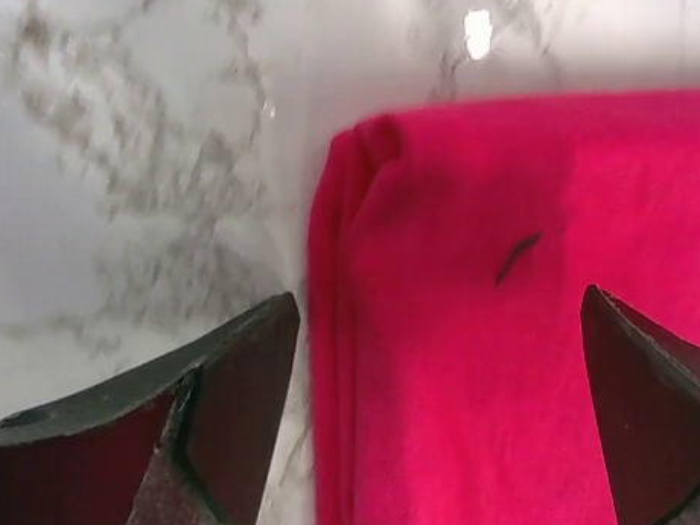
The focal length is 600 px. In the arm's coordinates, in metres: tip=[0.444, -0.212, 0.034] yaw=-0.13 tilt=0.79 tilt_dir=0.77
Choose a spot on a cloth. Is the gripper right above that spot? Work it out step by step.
Cloth: at (467, 221)
Where the gripper would land: (420, 296)
Gap right in the image ≈ 0.013 m
Gap up in the image ≈ 0.020 m
Image right, in the arm's axes = (cos(yaw), sin(yaw)) = (cos(-0.13), sin(-0.13)) = (0.992, -0.130)
Image up, in the arm's axes = (-sin(yaw), cos(yaw)) = (0.130, 0.992)
Move = gap right * image right + gap up * image up = 0.013 * (0.992, -0.130) + 0.020 * (0.130, 0.992) = (0.015, 0.018) m
Goal = tip + move = (0.444, -0.212) + (0.015, 0.018) = (0.459, -0.194) m
Distance to move = sqrt(0.015^2 + 0.018^2) = 0.023 m
Lined up (within 0.02 m)? 0.023 >= 0.02, so no
